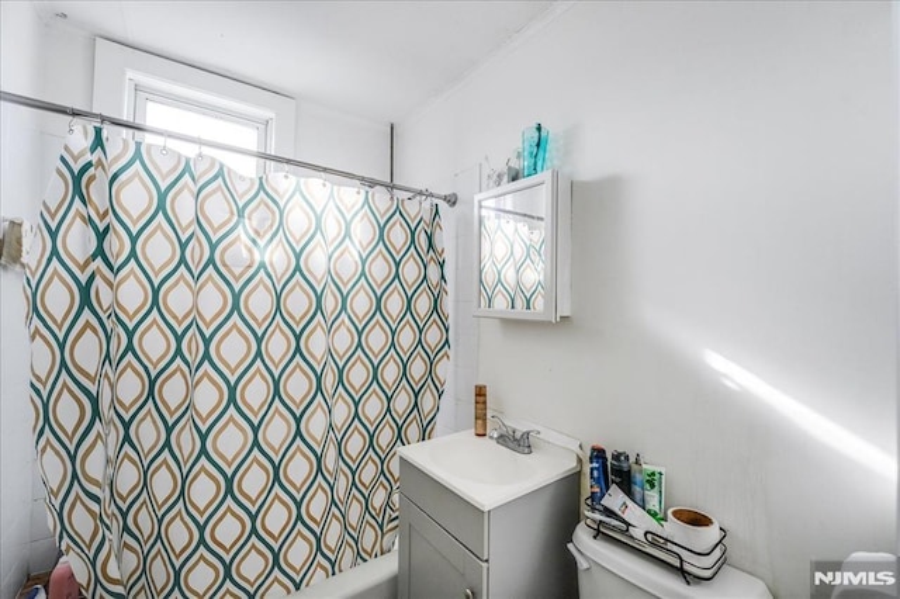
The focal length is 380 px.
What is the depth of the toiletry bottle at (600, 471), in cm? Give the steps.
Opposite edges: (596, 445), (599, 504)
Physical size: about 17.3 cm
Size in the image = sqrt((599 - 596)^2 + (504 - 445)^2) = 59 px
Depth = focal length * physical size / size in the image = 380 * 17.3 / 59 = 111.4 cm
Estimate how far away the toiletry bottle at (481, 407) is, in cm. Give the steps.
Opposite edges: (480, 384), (480, 436)
Physical size: about 21.5 cm
Size in the image = 436 - 384 = 52 px
Depth = focal length * physical size / size in the image = 380 * 21.5 / 52 = 157.1 cm
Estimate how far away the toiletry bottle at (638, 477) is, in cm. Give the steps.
Opposite edges: (637, 453), (638, 505)
Physical size: about 14.8 cm
Size in the image = sqrt((638 - 637)^2 + (505 - 453)^2) = 52 px
Depth = focal length * physical size / size in the image = 380 * 14.8 / 52 = 108.2 cm
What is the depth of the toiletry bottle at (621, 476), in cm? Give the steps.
Opposite edges: (624, 451), (626, 495)
Physical size: about 12.6 cm
Size in the image = sqrt((626 - 624)^2 + (495 - 451)^2) = 44 px
Depth = focal length * physical size / size in the image = 380 * 12.6 / 44 = 108.8 cm
